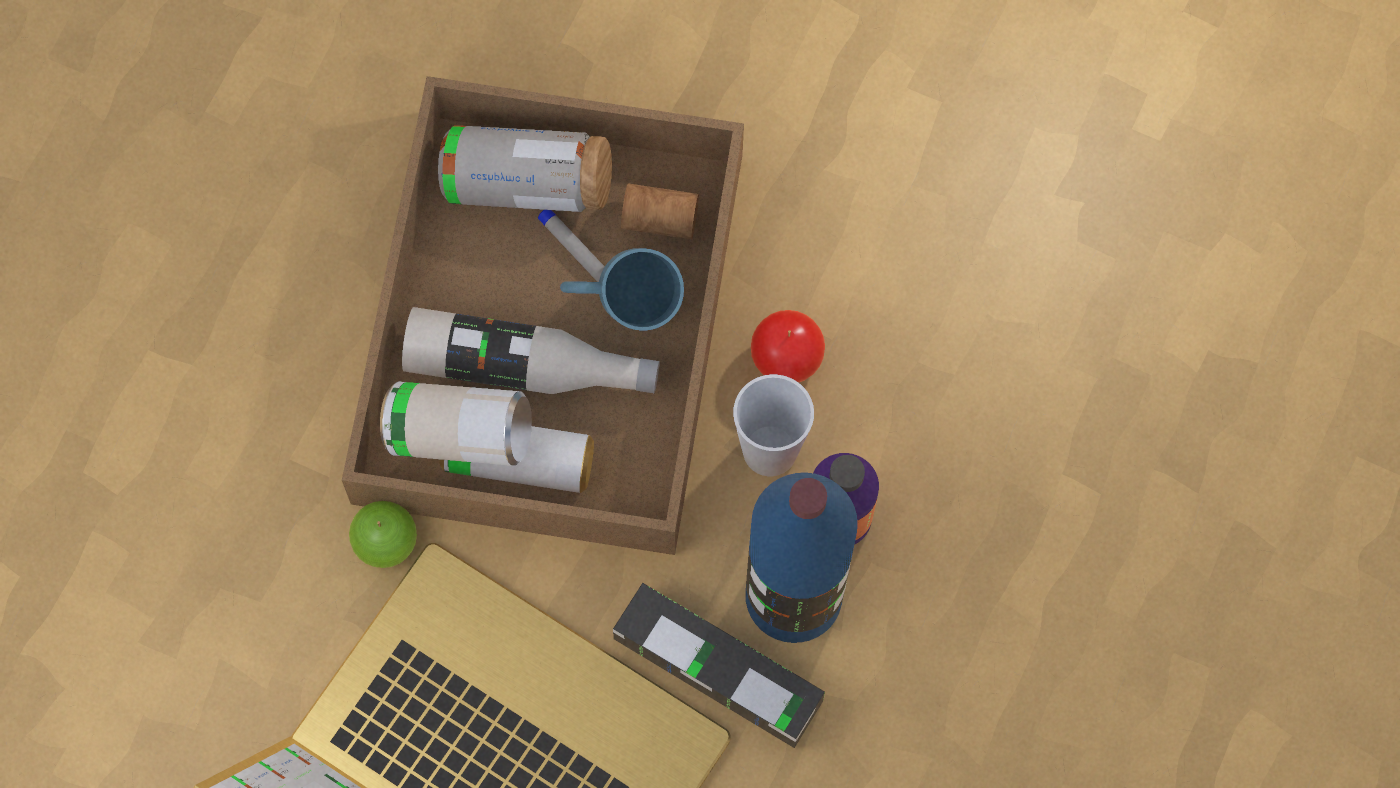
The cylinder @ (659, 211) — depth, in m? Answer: Depth: 2.65 metres.
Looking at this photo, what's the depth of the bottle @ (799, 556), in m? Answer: The depth is 2.32 metres.
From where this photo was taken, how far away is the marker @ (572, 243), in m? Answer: Around 2.66 metres.
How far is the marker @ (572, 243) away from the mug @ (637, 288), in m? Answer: I'd say 0.08 metres.
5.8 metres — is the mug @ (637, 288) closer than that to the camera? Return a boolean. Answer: true
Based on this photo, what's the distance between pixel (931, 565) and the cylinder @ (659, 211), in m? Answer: 0.41 metres
